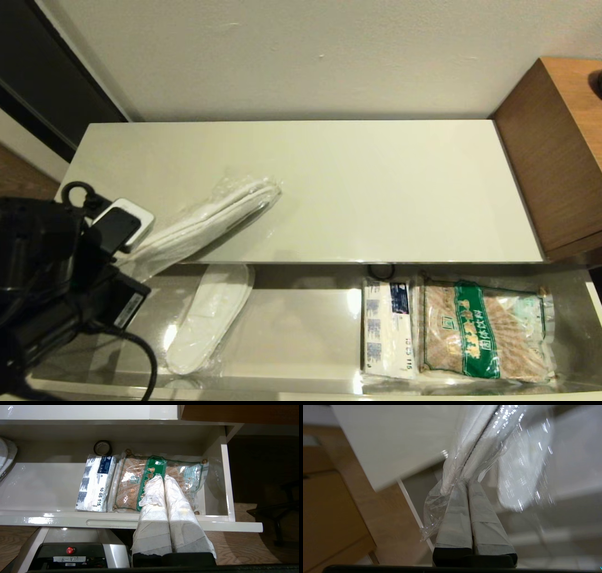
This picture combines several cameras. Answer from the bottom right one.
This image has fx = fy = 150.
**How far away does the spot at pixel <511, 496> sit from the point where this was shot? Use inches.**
I'd estimate 17.2 in.

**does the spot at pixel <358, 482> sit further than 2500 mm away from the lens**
nope

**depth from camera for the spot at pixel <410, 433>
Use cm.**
Roughly 27.7 cm from the viewpoint.

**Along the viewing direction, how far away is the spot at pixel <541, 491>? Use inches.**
I'd say 16.1 in.

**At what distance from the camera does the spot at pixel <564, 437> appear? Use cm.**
It's 35.6 cm away.

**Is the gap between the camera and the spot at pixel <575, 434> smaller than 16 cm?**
nope

